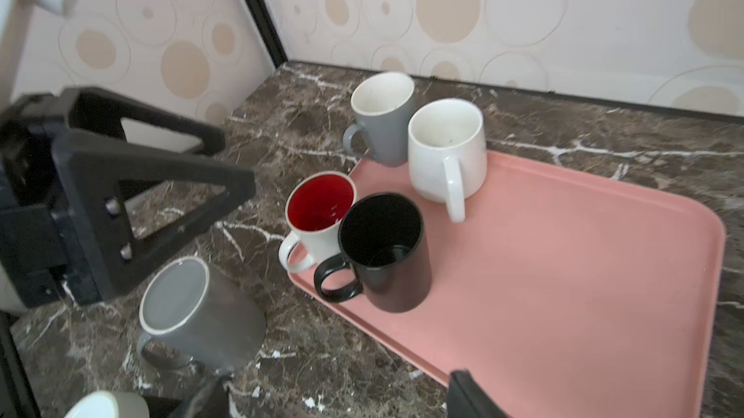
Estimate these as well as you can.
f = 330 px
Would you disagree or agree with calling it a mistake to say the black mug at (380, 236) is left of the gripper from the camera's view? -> agree
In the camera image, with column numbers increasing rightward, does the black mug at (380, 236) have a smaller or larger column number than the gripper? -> larger
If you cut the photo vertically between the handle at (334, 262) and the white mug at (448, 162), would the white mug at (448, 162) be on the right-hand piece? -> yes
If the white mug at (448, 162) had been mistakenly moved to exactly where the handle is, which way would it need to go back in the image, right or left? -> right
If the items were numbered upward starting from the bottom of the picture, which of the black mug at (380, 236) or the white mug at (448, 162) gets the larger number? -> the white mug
